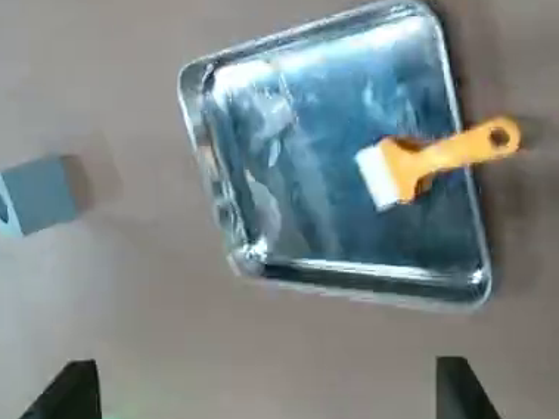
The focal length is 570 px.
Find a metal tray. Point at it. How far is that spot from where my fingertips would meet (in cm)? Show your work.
Where the fingertips would meet: pixel (273, 360), depth: about 15.6 cm
Metal tray: pixel (272, 232), depth: about 51.6 cm
Ahead = object depth - fingertip depth = 51.6 - 15.6 = 36.0 cm
Right of the fingertips: about -2.0 cm
Down from the fingertips: about 1.0 cm
Total distance = sqrt(ahead^2 + right^2 + down^2) = sqrt(36.0^2 + (-2.0)^2 + 1.0^2) = 36.1 cm
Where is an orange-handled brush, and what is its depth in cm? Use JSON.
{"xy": [435, 158], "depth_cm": 35.2}
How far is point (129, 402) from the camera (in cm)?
88.5
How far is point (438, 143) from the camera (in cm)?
35.3
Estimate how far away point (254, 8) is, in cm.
44.9
